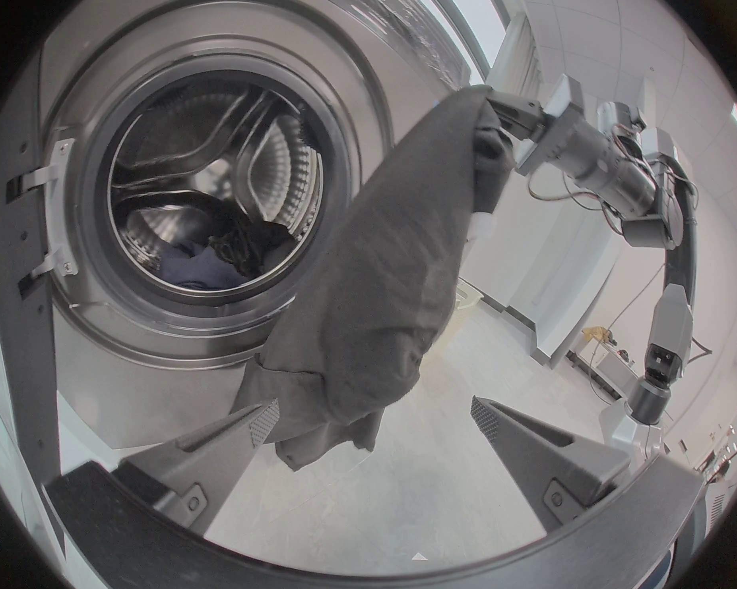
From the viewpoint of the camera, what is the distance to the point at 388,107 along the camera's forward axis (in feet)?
0.681

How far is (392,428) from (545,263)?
2.445 m

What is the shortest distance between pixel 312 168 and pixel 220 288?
1.292 ft

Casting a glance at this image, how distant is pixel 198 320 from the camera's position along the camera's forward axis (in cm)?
22.3

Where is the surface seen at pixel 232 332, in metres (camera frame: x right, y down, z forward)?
(-0.194, 0.053, 0.259)

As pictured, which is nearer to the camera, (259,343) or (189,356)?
(189,356)

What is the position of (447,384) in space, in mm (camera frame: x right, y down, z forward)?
(326, 371, 774)

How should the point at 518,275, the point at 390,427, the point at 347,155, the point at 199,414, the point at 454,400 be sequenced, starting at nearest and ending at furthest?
the point at 347,155 → the point at 199,414 → the point at 390,427 → the point at 454,400 → the point at 518,275

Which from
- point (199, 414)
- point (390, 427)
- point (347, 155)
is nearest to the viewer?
point (347, 155)

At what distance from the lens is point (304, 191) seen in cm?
51.9

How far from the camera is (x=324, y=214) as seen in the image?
291 millimetres

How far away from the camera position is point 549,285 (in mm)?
1882

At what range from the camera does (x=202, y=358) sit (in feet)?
0.797

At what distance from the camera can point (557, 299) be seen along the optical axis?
5.625 ft

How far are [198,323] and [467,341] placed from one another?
1.295 metres

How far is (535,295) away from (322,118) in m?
2.729

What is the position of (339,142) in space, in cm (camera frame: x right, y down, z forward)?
(-3.4, -17.9, 20.8)

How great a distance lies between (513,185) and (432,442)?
99.44 inches

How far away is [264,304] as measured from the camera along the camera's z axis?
285 millimetres

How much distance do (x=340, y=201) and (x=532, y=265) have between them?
253.9 cm

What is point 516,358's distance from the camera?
123.8cm

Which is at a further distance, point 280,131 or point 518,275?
point 518,275

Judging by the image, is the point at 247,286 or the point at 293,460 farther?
the point at 247,286
